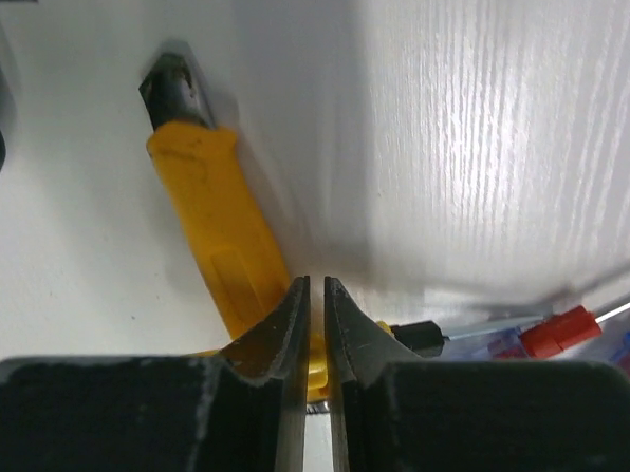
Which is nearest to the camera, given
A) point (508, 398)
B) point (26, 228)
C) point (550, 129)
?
point (508, 398)

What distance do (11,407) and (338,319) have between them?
0.241ft

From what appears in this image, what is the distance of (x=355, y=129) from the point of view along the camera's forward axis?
0.133 metres

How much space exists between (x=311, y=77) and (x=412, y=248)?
0.230ft

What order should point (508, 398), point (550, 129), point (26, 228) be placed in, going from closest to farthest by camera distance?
1. point (508, 398)
2. point (550, 129)
3. point (26, 228)

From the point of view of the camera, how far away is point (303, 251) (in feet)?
0.517

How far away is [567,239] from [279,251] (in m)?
0.102

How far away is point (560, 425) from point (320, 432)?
201mm

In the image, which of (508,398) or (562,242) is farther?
(562,242)

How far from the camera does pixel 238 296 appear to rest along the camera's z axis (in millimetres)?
138

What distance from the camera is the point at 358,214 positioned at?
14.8 cm

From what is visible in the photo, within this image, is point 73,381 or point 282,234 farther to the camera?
point 282,234

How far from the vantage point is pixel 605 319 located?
0.157m

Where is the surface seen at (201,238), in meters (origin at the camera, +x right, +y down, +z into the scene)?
(-0.036, 0.001, 0.130)

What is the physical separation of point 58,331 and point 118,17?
144mm

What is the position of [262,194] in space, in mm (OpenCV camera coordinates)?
(-19, -15, 148)

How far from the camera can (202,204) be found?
12.6 centimetres

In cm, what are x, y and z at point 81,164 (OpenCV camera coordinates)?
(-8.4, -2.6, 14.9)

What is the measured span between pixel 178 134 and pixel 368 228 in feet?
0.234

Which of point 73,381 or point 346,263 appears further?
point 346,263

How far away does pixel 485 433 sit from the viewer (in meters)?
0.031

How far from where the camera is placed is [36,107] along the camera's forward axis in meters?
0.140

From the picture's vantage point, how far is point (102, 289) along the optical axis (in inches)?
7.00
